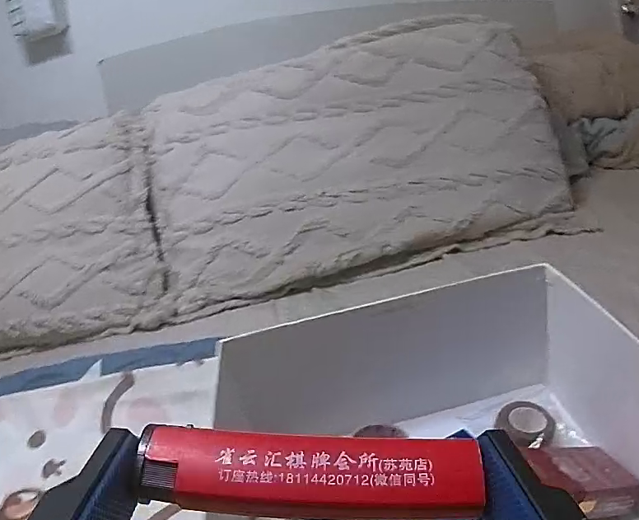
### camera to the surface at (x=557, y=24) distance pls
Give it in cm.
Around 116.4 cm

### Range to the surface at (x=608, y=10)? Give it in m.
Around 1.150 m

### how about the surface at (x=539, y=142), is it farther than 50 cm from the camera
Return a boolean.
True

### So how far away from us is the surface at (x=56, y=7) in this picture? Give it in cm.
Around 97.1 cm

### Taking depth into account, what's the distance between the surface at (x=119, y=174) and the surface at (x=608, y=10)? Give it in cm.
Around 133.1 cm

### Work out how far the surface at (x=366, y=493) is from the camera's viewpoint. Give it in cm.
Around 9.6 cm

